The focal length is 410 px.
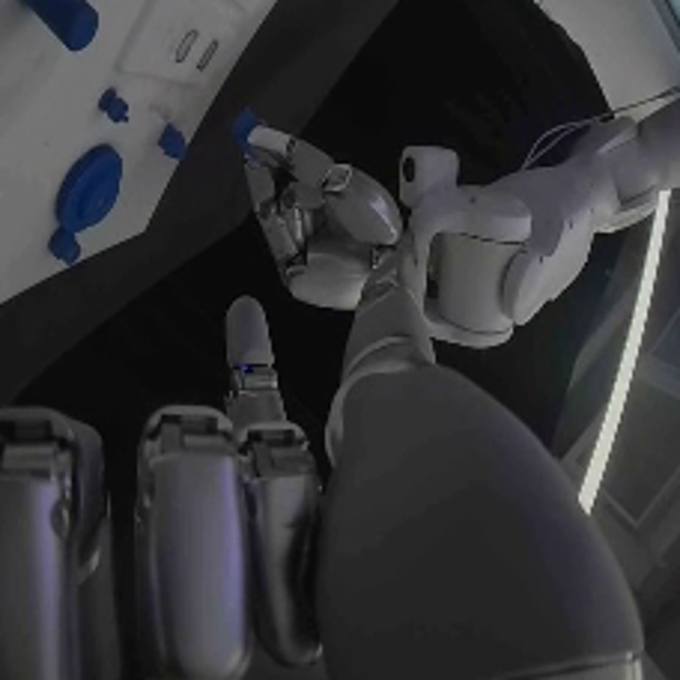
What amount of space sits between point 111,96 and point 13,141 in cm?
7.5

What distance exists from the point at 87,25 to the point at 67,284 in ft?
0.915

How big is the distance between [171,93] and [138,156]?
5.3 cm

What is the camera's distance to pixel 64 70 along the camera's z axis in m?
0.171

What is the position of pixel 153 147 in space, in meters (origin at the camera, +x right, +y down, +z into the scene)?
(-0.166, -0.142, 0.327)

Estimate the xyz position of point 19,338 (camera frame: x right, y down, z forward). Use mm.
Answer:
(-293, -9, 298)

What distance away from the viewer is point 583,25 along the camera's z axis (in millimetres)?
2412

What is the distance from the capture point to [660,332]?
2.203 m

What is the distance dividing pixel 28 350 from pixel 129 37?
26.6cm

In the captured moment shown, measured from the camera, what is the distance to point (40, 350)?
0.353 meters

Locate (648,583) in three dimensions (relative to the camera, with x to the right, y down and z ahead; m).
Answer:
(1.606, 0.955, 1.538)

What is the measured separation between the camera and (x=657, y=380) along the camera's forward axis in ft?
6.796

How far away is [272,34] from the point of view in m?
0.383

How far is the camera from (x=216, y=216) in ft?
2.209

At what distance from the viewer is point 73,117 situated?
0.206 meters

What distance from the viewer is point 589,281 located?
140.1cm
